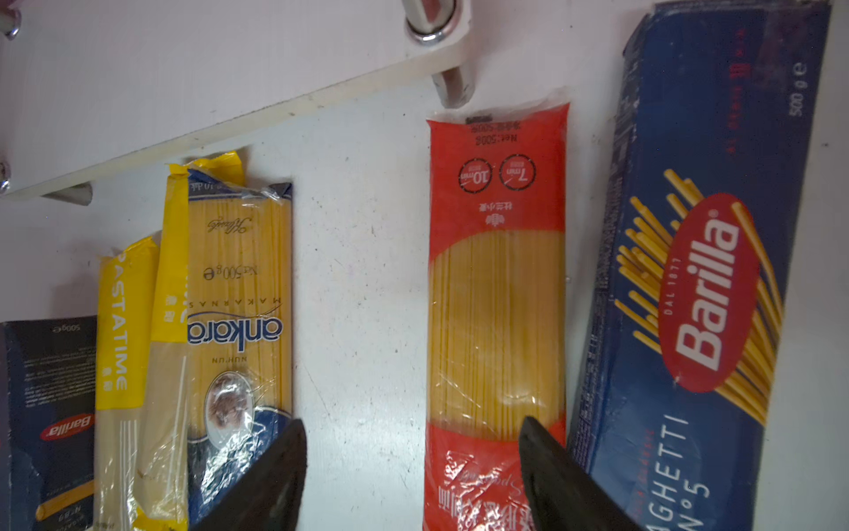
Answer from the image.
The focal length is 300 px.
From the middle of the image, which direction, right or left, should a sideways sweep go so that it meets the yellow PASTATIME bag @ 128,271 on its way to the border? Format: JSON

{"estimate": "left"}

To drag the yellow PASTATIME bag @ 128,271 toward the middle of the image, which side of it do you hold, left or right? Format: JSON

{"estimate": "right"}

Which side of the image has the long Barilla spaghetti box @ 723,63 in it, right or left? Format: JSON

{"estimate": "right"}

